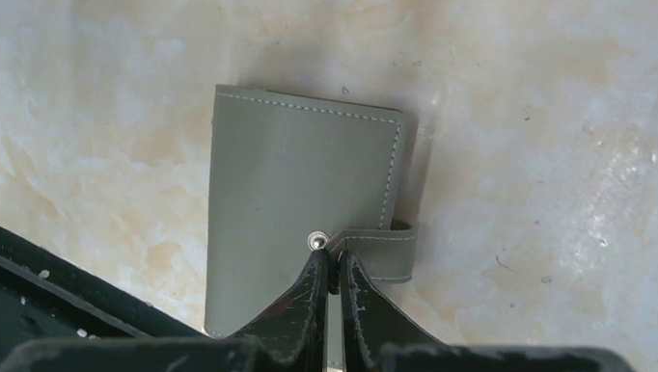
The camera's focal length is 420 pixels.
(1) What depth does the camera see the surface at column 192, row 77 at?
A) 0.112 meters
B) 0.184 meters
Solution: B
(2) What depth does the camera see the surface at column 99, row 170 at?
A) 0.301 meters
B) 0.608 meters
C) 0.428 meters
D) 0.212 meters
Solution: D
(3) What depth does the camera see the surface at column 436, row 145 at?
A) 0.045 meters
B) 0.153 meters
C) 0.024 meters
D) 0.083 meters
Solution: B
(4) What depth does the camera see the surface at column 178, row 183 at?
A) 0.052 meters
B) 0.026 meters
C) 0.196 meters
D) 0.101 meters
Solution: C
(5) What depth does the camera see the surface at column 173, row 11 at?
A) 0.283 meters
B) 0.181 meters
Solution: B
